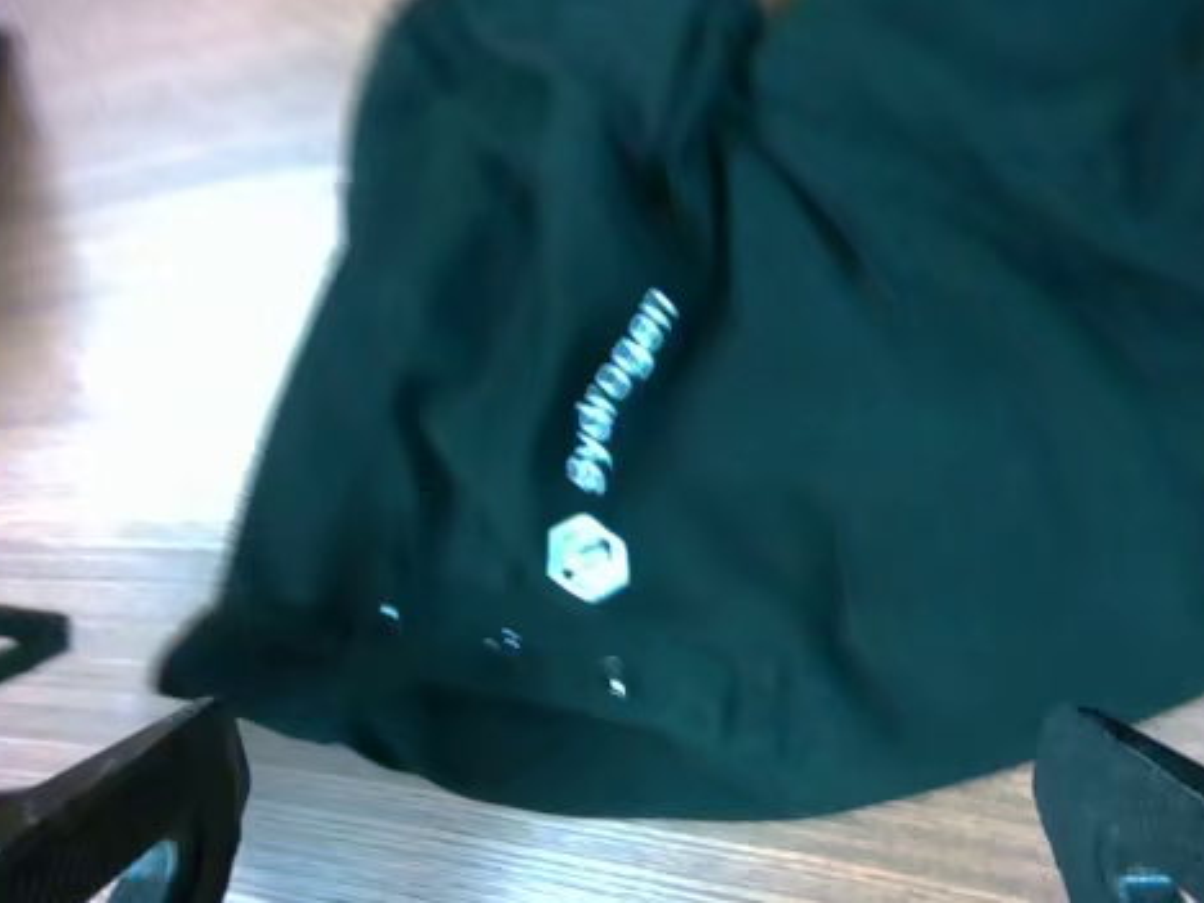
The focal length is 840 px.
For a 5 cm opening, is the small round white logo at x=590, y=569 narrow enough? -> Yes.
